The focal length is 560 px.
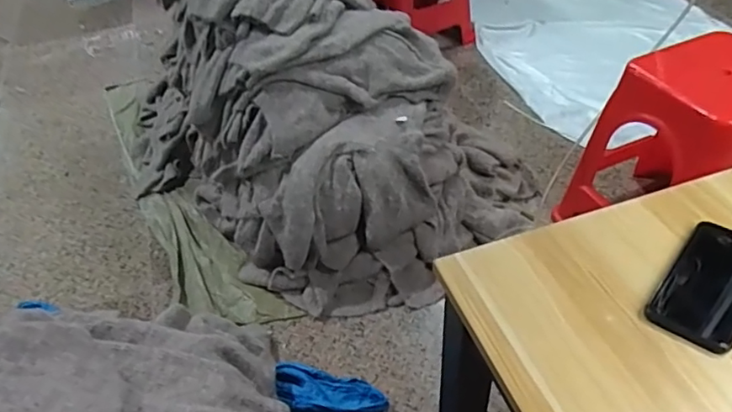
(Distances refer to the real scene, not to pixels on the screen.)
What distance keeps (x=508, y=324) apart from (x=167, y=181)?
1.487 meters

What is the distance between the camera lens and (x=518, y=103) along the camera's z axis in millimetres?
2002

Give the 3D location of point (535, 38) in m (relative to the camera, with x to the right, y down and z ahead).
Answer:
(0.661, -0.650, 2.274)

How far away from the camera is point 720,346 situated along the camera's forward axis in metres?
0.506

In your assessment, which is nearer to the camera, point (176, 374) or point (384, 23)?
point (176, 374)

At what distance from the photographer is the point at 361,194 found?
135.0 centimetres

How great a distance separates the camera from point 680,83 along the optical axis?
1243 millimetres

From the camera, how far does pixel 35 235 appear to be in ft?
5.372

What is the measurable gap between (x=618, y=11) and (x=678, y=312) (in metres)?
2.104

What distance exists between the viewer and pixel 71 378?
0.682m

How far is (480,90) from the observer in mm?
2069

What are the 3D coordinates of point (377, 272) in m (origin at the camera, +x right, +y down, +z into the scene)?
(0.027, 0.170, 1.409)

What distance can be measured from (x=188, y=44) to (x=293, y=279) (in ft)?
2.347

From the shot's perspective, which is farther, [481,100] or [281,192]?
[481,100]

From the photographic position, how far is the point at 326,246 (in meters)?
1.364

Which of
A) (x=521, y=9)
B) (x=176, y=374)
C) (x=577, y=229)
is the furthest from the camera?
(x=521, y=9)

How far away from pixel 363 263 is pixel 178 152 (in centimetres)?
79.2

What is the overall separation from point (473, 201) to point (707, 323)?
1.034m

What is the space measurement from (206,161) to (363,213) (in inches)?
19.63

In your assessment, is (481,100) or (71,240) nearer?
(71,240)

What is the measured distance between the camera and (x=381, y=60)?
143.9cm

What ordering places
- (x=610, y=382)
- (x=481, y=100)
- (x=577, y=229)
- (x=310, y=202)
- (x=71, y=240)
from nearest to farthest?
(x=610, y=382) < (x=577, y=229) < (x=310, y=202) < (x=71, y=240) < (x=481, y=100)

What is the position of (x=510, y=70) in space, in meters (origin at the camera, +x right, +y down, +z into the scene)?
(0.531, -0.496, 2.134)
